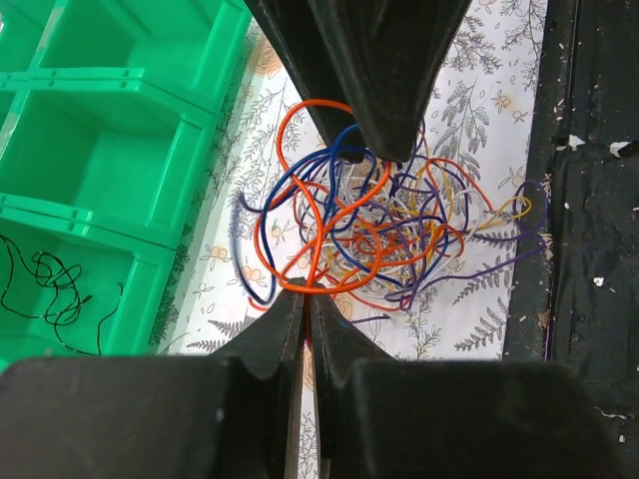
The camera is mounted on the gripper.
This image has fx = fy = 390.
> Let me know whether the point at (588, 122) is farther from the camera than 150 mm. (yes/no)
yes
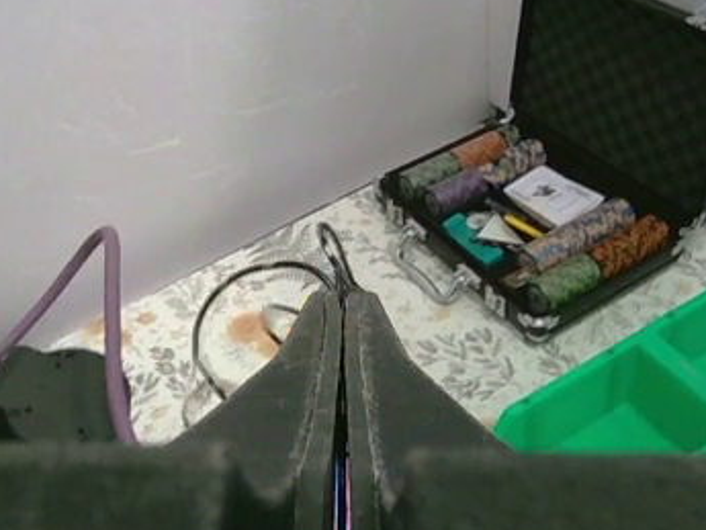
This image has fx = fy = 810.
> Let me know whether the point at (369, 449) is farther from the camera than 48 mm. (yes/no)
yes
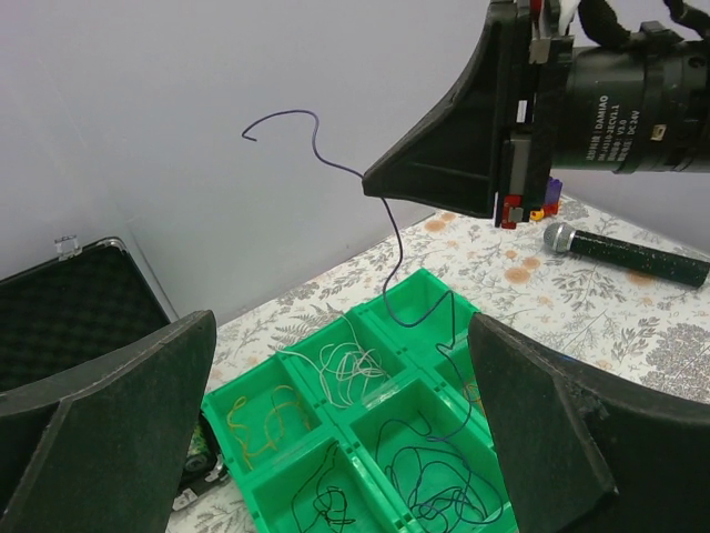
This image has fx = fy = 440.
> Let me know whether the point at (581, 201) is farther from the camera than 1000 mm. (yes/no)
no
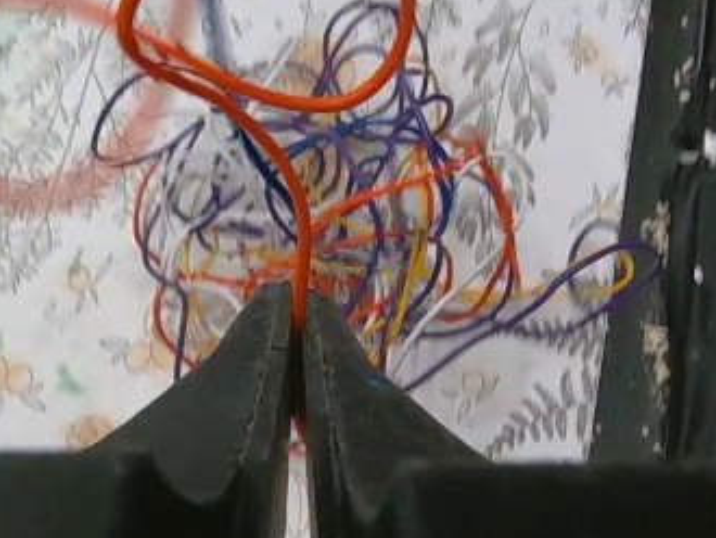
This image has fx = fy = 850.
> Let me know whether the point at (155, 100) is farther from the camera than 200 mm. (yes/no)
yes
